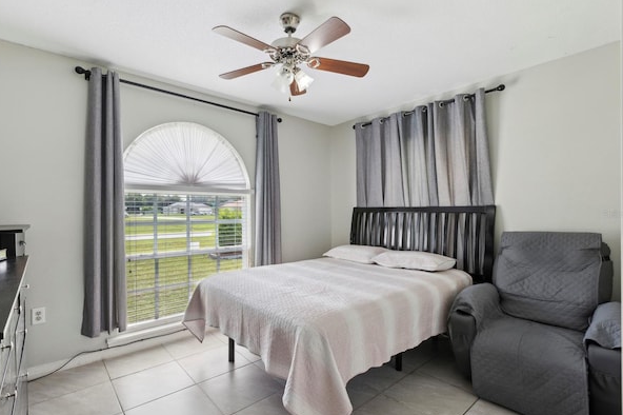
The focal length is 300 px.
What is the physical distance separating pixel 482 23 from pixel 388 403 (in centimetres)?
265

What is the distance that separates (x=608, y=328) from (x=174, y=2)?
3.12 meters

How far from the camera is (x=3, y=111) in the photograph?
7.18 ft

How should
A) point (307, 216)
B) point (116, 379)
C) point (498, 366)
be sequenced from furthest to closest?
point (307, 216), point (116, 379), point (498, 366)

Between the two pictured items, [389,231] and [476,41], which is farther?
[389,231]

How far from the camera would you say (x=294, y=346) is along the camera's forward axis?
1547 mm

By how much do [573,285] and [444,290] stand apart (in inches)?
32.6

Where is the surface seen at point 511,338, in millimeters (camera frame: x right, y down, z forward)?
(1273, 835, 1921)

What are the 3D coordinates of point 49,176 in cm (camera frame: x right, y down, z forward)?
(-210, -25, 235)

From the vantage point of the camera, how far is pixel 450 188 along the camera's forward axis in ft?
10.4

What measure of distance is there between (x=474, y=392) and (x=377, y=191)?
233cm

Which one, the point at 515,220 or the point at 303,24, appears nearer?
the point at 303,24

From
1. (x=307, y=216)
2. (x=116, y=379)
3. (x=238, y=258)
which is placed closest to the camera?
(x=116, y=379)

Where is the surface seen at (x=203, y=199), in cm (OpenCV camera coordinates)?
(-119, -8, 328)

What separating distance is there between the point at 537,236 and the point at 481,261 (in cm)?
54

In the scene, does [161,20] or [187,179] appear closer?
[161,20]

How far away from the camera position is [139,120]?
9.24 ft

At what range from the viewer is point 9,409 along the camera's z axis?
2.88 ft

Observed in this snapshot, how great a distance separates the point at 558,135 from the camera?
260cm

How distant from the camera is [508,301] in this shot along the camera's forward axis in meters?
2.39

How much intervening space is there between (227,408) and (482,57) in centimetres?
331

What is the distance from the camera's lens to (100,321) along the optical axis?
96.9 inches

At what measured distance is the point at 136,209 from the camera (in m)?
2.83
